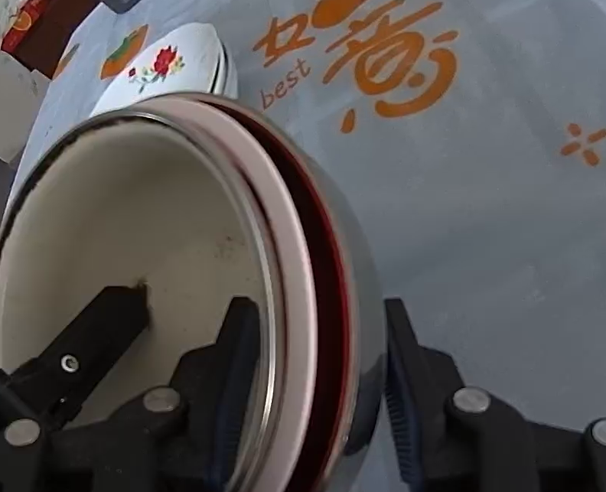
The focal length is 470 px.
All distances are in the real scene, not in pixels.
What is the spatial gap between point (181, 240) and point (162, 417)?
0.250ft

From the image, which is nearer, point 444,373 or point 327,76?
point 444,373

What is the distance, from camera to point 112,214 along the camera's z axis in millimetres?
139

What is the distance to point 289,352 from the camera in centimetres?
8.8

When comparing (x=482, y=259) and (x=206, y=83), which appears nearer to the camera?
(x=482, y=259)

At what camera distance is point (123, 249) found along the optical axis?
14.5cm

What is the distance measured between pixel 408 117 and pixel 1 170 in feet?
17.08

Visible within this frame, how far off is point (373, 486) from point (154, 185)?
12.6 centimetres

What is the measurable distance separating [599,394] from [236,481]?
109 mm

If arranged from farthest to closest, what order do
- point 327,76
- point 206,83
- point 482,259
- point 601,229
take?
point 206,83
point 327,76
point 482,259
point 601,229

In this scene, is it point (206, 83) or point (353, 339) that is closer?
point (353, 339)

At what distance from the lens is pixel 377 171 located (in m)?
0.21

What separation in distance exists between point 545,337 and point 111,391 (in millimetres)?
144

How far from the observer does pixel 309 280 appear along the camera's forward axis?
90mm

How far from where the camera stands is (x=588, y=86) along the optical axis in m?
0.15

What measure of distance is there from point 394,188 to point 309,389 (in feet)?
0.42

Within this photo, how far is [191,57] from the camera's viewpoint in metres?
0.30

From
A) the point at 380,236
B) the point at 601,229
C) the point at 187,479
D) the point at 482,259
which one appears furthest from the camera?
the point at 380,236

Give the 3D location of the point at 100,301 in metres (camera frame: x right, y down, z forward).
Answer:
(-0.063, 0.018, 0.137)

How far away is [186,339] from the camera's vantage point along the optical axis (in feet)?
0.47

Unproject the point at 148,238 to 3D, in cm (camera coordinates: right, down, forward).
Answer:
(-5.0, -0.2, 14.5)

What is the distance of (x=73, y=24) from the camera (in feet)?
7.46

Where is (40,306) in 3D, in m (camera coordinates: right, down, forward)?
(-0.086, 0.022, 0.136)
